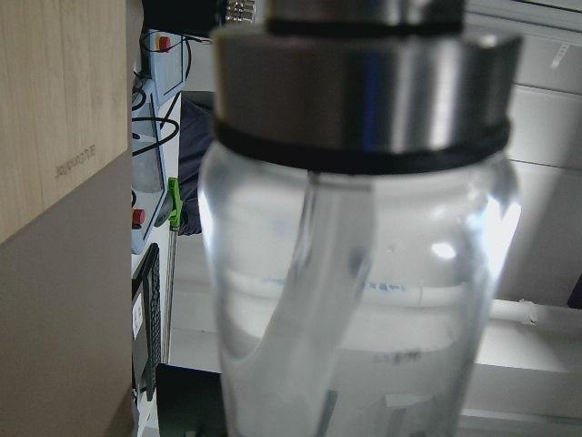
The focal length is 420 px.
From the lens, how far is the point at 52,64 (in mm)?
297

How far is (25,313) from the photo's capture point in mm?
337

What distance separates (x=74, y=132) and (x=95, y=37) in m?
0.085

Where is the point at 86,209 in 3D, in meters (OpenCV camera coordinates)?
(-0.207, -0.007, 0.424)

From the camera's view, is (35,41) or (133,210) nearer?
(35,41)

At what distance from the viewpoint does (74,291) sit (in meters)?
0.423

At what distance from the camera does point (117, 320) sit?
0.572 metres

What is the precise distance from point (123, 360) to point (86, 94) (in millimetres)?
421

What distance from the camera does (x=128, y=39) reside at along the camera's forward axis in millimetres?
438

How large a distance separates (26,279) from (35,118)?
13.0cm

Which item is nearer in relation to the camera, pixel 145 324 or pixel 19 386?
pixel 19 386

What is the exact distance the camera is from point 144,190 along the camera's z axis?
0.839 meters

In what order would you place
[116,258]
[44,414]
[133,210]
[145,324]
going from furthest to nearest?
[145,324] → [133,210] → [116,258] → [44,414]

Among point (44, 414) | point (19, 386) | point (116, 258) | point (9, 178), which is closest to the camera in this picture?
point (9, 178)

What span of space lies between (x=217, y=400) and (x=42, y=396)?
41.5 centimetres

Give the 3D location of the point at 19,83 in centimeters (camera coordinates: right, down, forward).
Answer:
(-17.2, -8.4, 26.4)

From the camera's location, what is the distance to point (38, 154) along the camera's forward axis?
29.6cm

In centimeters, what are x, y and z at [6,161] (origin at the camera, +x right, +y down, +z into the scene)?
(-17.9, -3.5, 26.3)

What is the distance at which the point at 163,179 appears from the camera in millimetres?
959

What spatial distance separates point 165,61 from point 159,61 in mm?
35

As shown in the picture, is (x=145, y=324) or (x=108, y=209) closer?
(x=108, y=209)

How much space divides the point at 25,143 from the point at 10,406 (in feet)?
0.697

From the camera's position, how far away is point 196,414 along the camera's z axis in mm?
781
